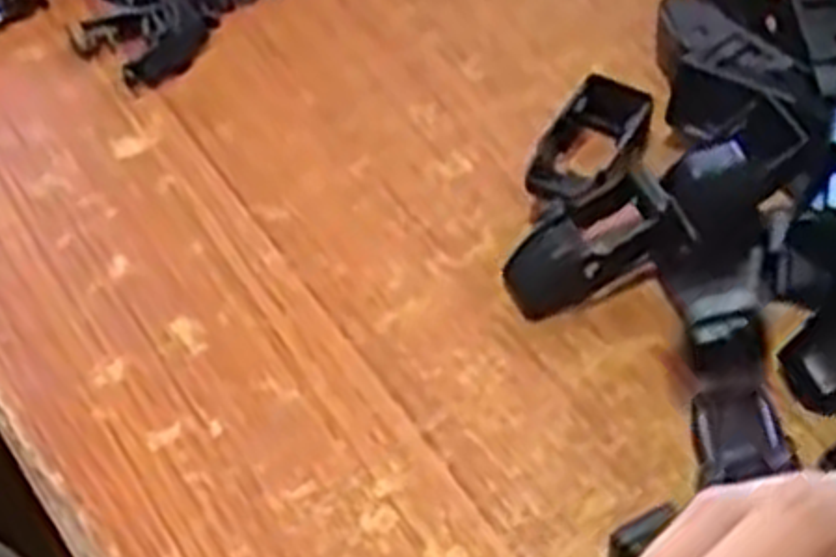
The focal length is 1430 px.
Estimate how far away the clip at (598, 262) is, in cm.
40.3
